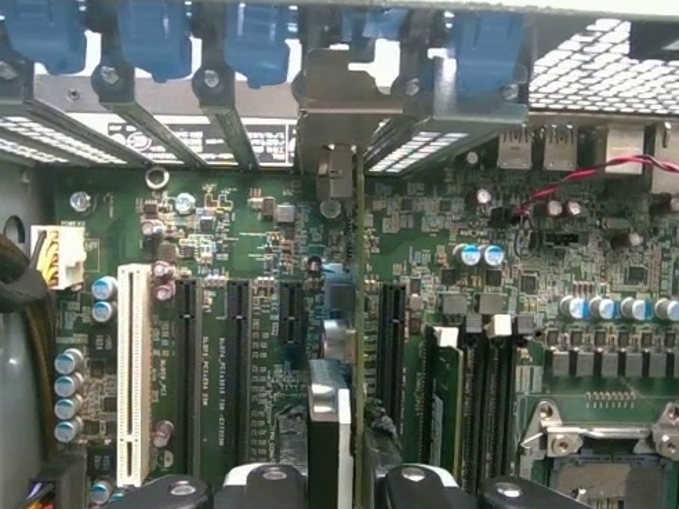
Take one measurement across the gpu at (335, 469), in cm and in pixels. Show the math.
True size: about 1.2 cm
Opposite edges: (307, 470), (352, 469)
Size in pixels = sqrt((352 - 307)^2 + (470 - 469)^2) = 45 px
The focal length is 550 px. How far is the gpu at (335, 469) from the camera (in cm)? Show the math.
Distance from the camera = focal length * true size / size in pixels = 550 * 1.2 / 45 = 14.7 cm
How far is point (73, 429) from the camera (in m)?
0.214
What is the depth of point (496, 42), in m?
0.098
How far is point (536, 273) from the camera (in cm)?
22.4
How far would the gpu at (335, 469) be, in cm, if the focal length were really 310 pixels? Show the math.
Distance from the camera = focal length * true size / size in pixels = 310 * 1.2 / 45 = 8.3 cm
